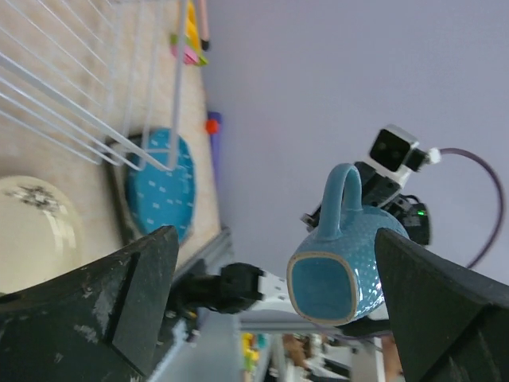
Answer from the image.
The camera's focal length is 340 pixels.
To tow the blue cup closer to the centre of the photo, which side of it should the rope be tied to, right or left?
Left.

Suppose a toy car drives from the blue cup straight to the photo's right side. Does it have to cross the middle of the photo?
No.

